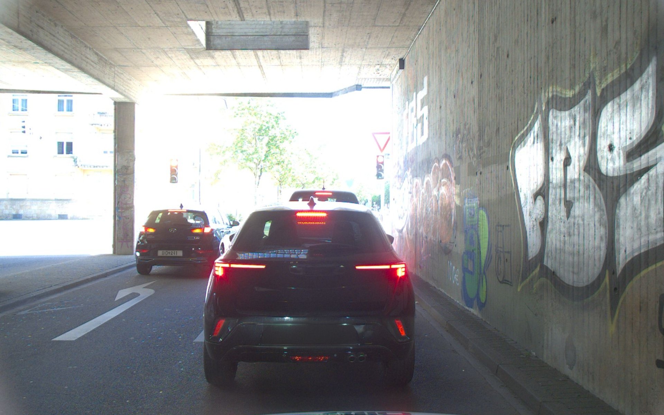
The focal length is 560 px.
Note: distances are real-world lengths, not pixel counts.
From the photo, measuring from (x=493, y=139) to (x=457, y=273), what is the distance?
2.47 metres

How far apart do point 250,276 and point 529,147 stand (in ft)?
10.4

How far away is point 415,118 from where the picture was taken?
480 inches

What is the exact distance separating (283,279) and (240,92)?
1366 centimetres

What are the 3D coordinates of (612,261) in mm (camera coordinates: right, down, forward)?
(2072, 416, 4212)

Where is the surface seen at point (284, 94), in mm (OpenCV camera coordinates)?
(-1652, -3292, 17550)

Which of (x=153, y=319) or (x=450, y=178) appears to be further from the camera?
(x=450, y=178)

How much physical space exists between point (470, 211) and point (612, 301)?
384 centimetres

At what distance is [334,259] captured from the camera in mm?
4352

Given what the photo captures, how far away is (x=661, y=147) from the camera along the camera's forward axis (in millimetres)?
3610

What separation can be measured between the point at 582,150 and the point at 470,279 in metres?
3.49

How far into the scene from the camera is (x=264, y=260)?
4348 millimetres

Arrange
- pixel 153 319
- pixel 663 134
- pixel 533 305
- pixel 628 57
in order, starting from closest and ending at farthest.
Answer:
pixel 663 134 → pixel 628 57 → pixel 533 305 → pixel 153 319

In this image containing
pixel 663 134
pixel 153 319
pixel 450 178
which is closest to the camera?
pixel 663 134

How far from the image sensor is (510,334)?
626 cm

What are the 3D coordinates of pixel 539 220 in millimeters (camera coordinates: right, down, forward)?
(2009, 156, 5547)

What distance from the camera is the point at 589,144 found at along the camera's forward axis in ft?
14.9

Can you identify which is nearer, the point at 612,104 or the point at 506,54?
the point at 612,104

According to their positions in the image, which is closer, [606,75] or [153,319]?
[606,75]

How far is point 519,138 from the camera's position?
20.0ft

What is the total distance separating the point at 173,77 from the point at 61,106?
37.9m

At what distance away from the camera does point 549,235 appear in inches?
209

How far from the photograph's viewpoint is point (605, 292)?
14.0ft
